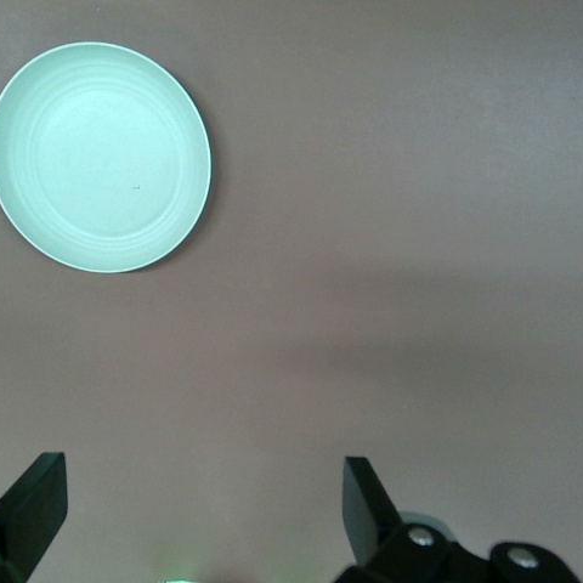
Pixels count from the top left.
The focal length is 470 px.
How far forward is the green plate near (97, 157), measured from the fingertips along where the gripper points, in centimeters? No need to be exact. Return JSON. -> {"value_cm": 36}
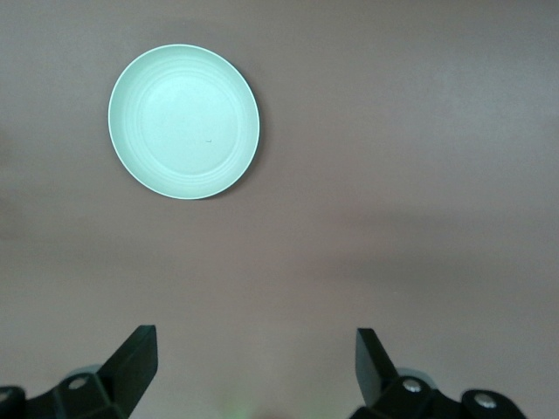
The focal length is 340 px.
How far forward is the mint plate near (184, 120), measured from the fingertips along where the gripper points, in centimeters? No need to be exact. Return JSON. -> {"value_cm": 38}
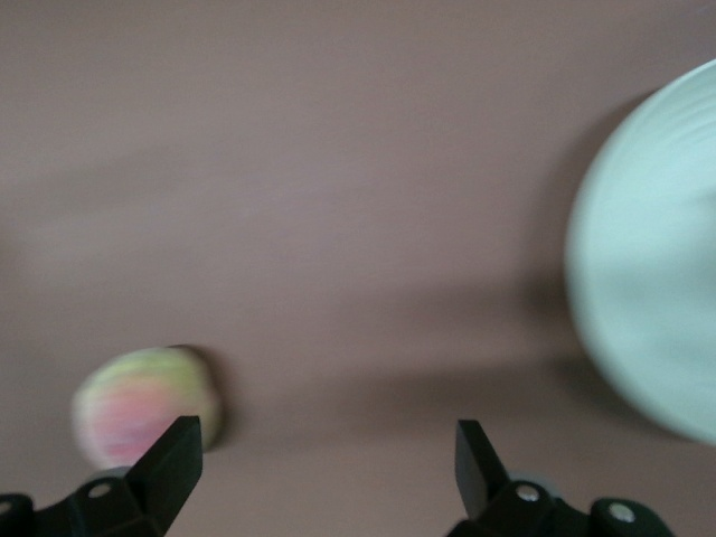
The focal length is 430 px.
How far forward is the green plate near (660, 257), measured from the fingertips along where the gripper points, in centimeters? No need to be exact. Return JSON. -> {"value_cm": 10}
